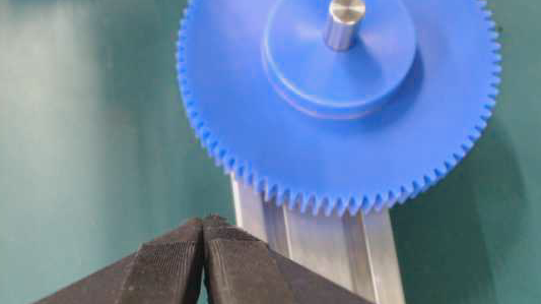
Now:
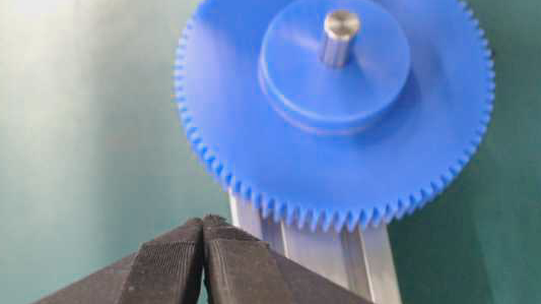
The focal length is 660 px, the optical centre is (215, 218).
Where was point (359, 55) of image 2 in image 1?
[365, 39]
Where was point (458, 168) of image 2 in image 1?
[462, 154]
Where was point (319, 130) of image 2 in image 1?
[322, 115]
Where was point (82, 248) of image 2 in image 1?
[84, 232]
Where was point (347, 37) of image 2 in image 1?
[353, 21]
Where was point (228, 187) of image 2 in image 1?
[231, 171]
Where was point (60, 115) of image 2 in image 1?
[59, 97]
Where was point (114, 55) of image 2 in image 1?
[113, 36]
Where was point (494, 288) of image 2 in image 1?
[495, 271]
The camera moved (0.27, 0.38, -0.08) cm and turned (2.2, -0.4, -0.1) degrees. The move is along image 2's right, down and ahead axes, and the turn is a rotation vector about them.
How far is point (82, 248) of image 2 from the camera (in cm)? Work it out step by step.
Match in image 1: (84, 232)
Lens distortion: small
Corrected for the turn = (84, 232) rotated by (-2.2, 0.4, 0.1) degrees = (89, 257)
Parallax in y = 257 − 248 = 9 px, too small to triangulate
Depth ≈ 28.2 cm
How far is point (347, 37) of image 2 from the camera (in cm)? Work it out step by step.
Match in image 1: (353, 21)
Lens distortion: small
Corrected for the turn = (353, 21) rotated by (-2.2, 0.4, 0.1) degrees = (357, 48)
Parallax in y = 48 − 37 = 11 px
Pixels from centre = 48 − 218 = -170 px
Depth = (focal length × move down − pixels from centre × move ahead) ÷ parallax = (660 × 0.38 − (-170) × (-0.08)) ÷ 11 = (250.8 − 13.6) ÷ 11 = 237.2 ÷ 11 = 21.6 cm
